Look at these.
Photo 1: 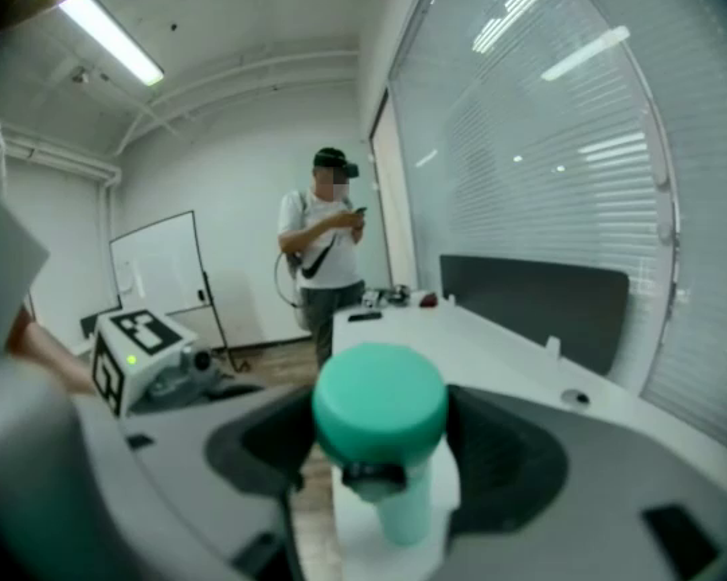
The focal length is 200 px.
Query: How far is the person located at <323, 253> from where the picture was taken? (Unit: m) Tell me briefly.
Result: Maybe 1.096 m.
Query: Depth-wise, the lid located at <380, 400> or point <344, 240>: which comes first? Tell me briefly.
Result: The lid located at <380, 400> is nearer.
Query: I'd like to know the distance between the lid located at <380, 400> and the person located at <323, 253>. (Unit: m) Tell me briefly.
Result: approx 1.079 m
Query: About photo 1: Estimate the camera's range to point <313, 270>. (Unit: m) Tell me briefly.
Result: About 1.110 m from the camera.
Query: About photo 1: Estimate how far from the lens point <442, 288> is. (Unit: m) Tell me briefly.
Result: Close to 1.026 m.
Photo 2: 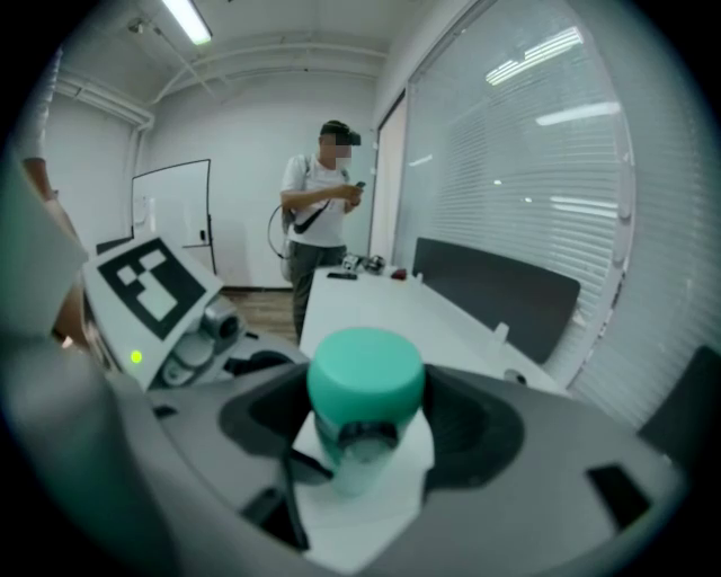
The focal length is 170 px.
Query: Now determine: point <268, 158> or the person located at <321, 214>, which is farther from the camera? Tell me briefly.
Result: Point <268, 158>.
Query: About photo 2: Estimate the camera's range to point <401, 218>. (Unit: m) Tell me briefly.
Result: Estimated at 1.263 m.
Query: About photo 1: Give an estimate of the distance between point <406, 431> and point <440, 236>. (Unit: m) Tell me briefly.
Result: Estimated: 1.106 m.
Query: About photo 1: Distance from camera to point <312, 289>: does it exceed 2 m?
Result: no
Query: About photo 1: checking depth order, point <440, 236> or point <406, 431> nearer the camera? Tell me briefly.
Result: point <406, 431>
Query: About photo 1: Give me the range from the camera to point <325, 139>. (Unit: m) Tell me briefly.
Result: Roughly 2.237 m.
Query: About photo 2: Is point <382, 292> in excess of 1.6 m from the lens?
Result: no
